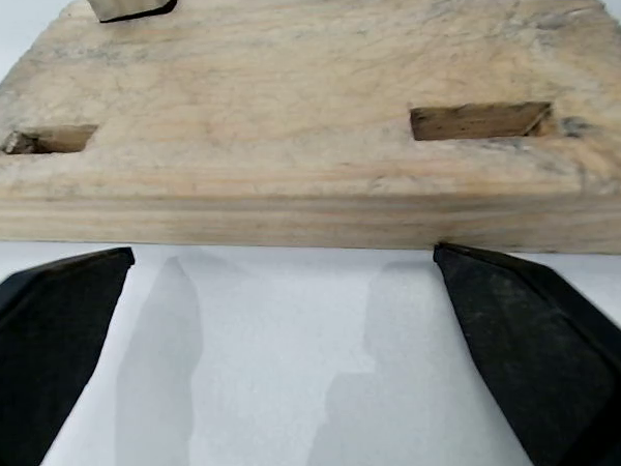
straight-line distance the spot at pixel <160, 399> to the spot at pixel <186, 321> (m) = 0.02
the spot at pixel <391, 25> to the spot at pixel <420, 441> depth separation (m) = 0.04
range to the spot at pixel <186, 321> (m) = 0.10
